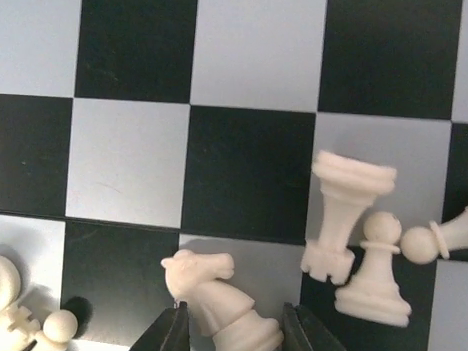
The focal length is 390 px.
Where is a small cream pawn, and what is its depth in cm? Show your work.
Position in the image: (371, 297)
Endpoints: (369, 320), (392, 214)
Size in the image = sqrt((392 - 369)**2 + (320 - 214)**2) = 108 px
Real size ~ 2.4 cm
Depth = focal length * real size / size in the image = 390 * 2.4 / 108 = 8.7 cm
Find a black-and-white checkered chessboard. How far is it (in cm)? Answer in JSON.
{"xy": [118, 107], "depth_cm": 10.1}
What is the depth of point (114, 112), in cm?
10.2
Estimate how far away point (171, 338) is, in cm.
7.3
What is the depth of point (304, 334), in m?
0.074
